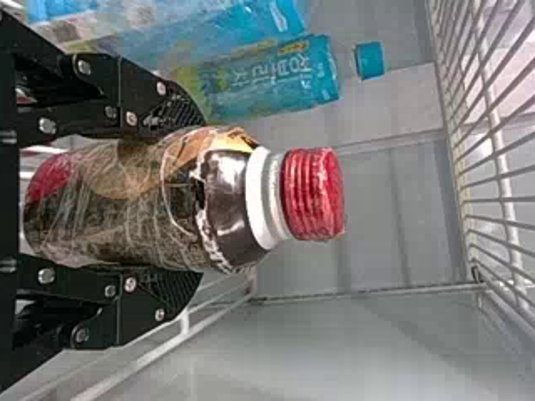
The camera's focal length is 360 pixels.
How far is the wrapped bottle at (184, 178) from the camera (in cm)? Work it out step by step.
Physical size ≈ 5.6 cm
Edges: (180, 269), (187, 127)
Apparent size = √((187 - 180)² + (269 - 127)²) = 142 px
Depth = focal length · physical size / apparent size = 360 · 5.6 / 142 = 14.2 cm
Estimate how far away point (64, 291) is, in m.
0.103
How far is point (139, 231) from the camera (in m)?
0.135
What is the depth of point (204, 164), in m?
0.133
